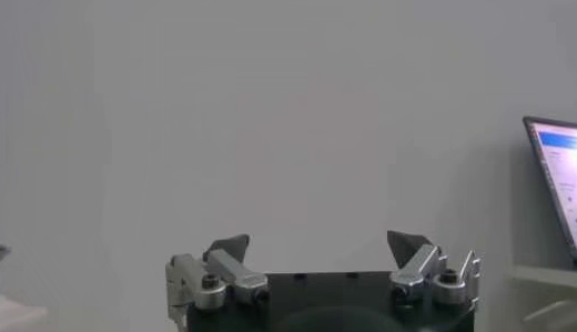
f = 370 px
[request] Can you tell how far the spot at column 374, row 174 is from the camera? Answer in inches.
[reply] 22.4 in
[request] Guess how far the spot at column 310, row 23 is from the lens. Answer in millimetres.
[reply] 590 mm
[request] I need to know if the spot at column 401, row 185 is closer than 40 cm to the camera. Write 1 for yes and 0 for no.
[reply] 0
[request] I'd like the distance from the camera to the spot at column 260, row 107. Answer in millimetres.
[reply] 563 mm
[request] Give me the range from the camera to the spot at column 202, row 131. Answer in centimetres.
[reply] 54.7 cm
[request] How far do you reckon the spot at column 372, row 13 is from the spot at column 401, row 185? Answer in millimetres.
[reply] 295 mm
